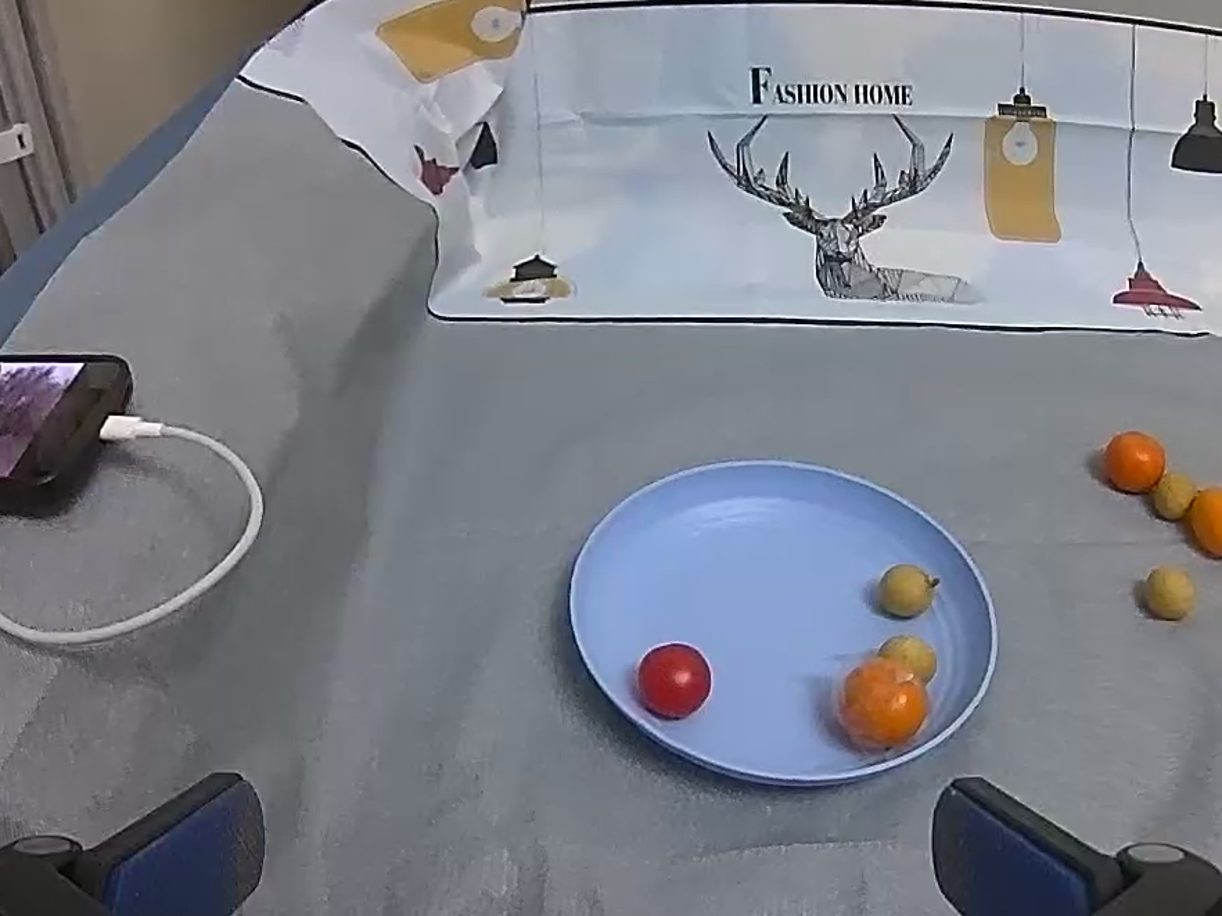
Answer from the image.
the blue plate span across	20 cm
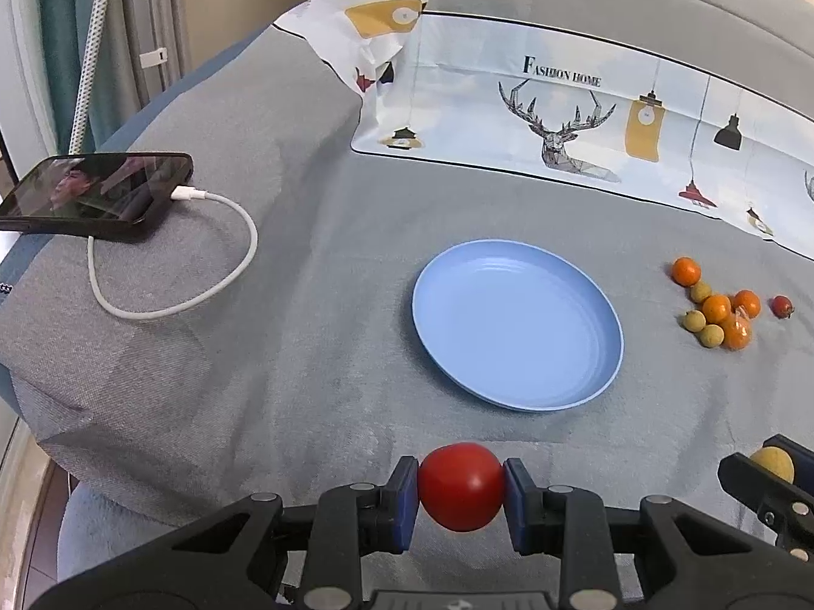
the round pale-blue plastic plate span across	20 cm
